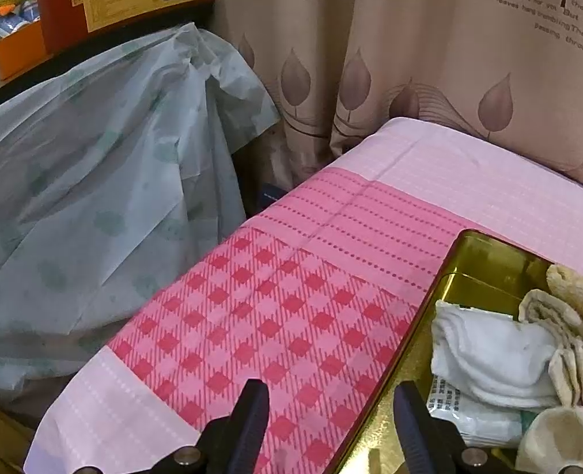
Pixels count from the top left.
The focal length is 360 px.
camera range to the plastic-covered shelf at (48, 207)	51.5 centimeters
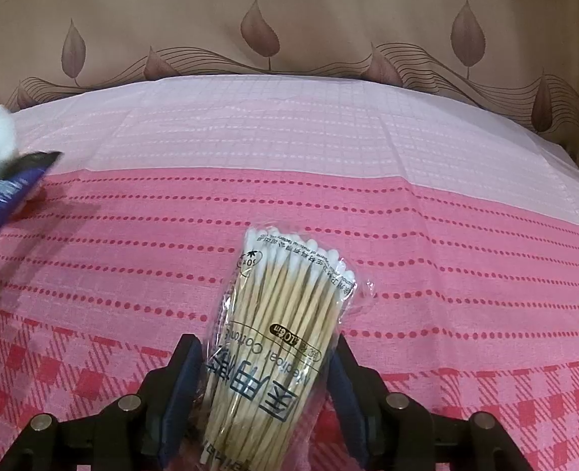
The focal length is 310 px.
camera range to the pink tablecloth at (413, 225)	17.4 centimeters
